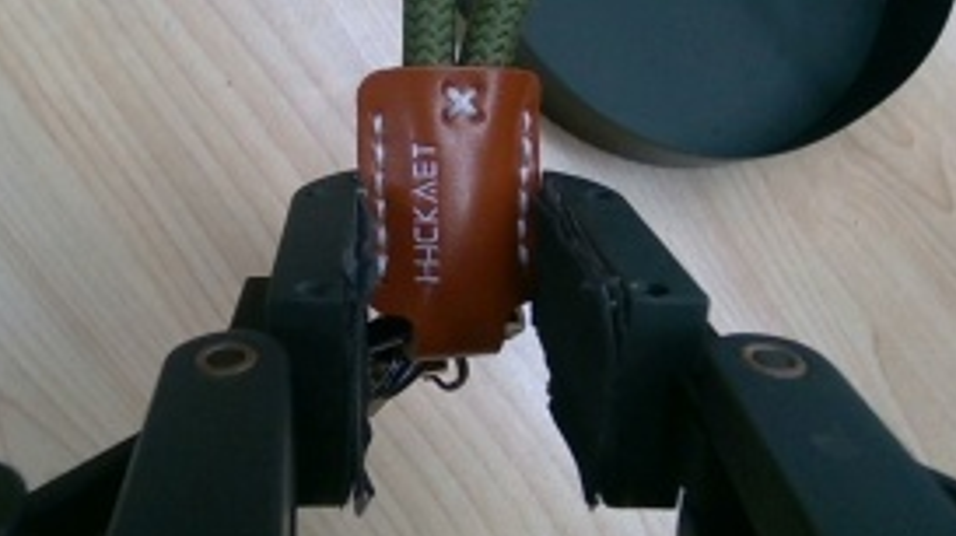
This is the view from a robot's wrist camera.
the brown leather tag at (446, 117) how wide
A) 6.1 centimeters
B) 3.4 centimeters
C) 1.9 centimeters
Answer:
C)
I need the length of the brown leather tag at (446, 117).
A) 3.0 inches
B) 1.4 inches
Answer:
B)
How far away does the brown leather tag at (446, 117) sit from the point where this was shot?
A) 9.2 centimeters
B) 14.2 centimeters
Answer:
A)
